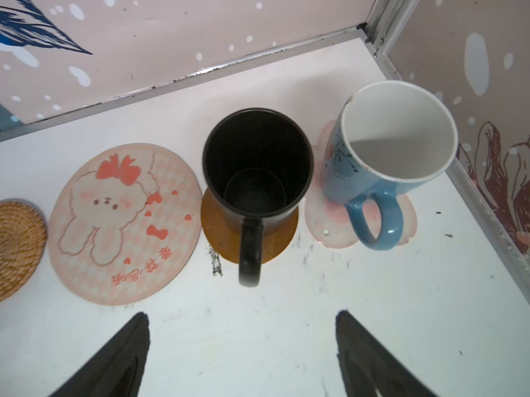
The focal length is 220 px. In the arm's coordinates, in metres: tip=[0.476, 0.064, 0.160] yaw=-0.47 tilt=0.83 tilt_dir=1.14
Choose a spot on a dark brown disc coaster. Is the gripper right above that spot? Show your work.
Dark brown disc coaster: pixel (214, 223)
Spot straight below the gripper: (246, 300)
Error right in the image ≈ -0.034 m
Error up in the image ≈ 0.074 m
Image right, in the arm's axes = (cos(yaw), sin(yaw)) = (cos(-0.47), sin(-0.47)) = (0.892, -0.453)
Image up, in the arm's axes = (-sin(yaw), cos(yaw)) = (0.453, 0.892)
Move = error right × image right + error up × image up = -0.034 × (0.892, -0.453) + 0.074 × (0.453, 0.892) = (0.003, 0.081) m
Target = tip + move = (0.476, 0.064) + (0.003, 0.081) = (0.479, 0.145) m
Distance to move = √(0.003² + 0.081²) = 0.081 m
Lined up (within 0.02 m)? 0.081 ≥ 0.02, so no
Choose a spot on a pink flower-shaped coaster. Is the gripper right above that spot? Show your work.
Pink flower-shaped coaster: pixel (321, 220)
Spot straight below the gripper: (246, 300)
Error right in the image ≈ 0.086 m
Error up in the image ≈ 0.077 m
Image right, in the arm's axes = (cos(yaw), sin(yaw)) = (cos(-0.47), sin(-0.47)) = (0.892, -0.453)
Image up, in the arm's axes = (-sin(yaw), cos(yaw)) = (0.453, 0.892)
Move = error right × image right + error up × image up = 0.086 × (0.892, -0.453) + 0.077 × (0.453, 0.892) = (0.112, 0.030) m
Target = tip + move = (0.476, 0.064) + (0.112, 0.030) = (0.588, 0.094) m
Distance to move = √(0.112² + 0.030²) = 0.116 m
Lined up (within 0.02 m)? 0.116 ≥ 0.02, so no
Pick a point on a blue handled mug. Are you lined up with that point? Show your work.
Blue handled mug: pixel (338, 179)
Spot straight below the gripper: (246, 300)
Error right in the image ≈ 0.083 m
Error up in the image ≈ 0.095 m
Image right, in the arm's axes = (cos(yaw), sin(yaw)) = (cos(-0.47), sin(-0.47)) = (0.892, -0.453)
Image up, in the arm's axes = (-sin(yaw), cos(yaw)) = (0.453, 0.892)
Move = error right × image right + error up × image up = 0.083 × (0.892, -0.453) + 0.095 × (0.453, 0.892) = (0.117, 0.047) m
Target = tip + move = (0.476, 0.064) + (0.117, 0.047) = (0.593, 0.111) m
Distance to move = √(0.117² + 0.047²) = 0.126 m
Lined up (within 0.02 m)? 0.126 ≥ 0.02, so no
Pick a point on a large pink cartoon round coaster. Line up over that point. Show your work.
Large pink cartoon round coaster: pixel (125, 223)
Spot straight below the gripper: (246, 300)
Error right in the image ≈ -0.139 m
Error up in the image ≈ 0.076 m
Image right, in the arm's axes = (cos(yaw), sin(yaw)) = (cos(-0.47), sin(-0.47)) = (0.892, -0.453)
Image up, in the arm's axes = (-sin(yaw), cos(yaw)) = (0.453, 0.892)
Move = error right × image right + error up × image up = -0.139 × (0.892, -0.453) + 0.076 × (0.453, 0.892) = (-0.090, 0.131) m
Target = tip + move = (0.476, 0.064) + (-0.090, 0.131) = (0.386, 0.195) m
Distance to move = √((-0.090)² + 0.131²) = 0.159 m
Lined up before moving (within 0.02 m)? 0.159 ≥ 0.02, so no
